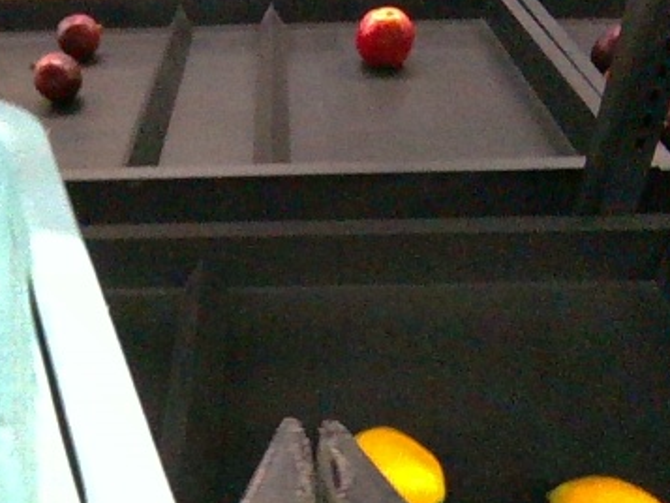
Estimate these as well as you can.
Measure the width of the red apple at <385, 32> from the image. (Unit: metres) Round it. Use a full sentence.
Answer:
The red apple at <385, 32> has a width of 0.09 metres.
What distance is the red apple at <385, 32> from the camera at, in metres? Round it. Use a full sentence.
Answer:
The red apple at <385, 32> lies at roughly 1.16 metres from the camera.
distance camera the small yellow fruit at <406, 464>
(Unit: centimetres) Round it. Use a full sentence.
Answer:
The depth of the small yellow fruit at <406, 464> is 57 centimetres.
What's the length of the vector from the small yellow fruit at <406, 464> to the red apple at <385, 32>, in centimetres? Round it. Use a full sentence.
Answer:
The 3D distance between the small yellow fruit at <406, 464> and the red apple at <385, 32> comes to 80 centimetres.
